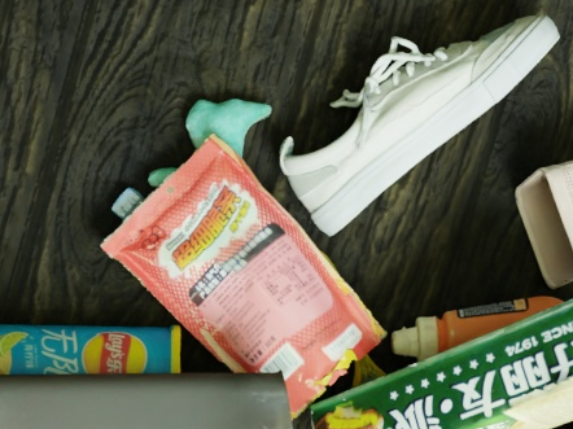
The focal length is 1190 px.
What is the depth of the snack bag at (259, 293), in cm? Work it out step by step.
Edges: (156, 187), (344, 375)
True span parallel to the image plane ≈ 20.6 cm
Apparent span = √((344 − 156)² + (375 − 187)²) = 266 px
Depth = focal length × true span / apparent span = 1190 × 20.6 / 266 = 92.2 cm
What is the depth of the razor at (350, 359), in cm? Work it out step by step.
Edges: (318, 248), (325, 387)
True span parallel to the image plane ≈ 11.4 cm
Apparent span = √((325 − 318)² + (387 − 248)²) = 139 px
Depth = focal length × true span / apparent span = 1190 × 11.4 / 139 = 97.6 cm
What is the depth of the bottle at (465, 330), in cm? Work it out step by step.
Edges: (395, 354), (545, 295)
True span parallel to the image plane ≈ 13.2 cm
Apparent span = √((545 − 395)² + (354 − 295)²) = 161 px
Depth = focal length × true span / apparent span = 1190 × 13.2 / 161 = 97.6 cm
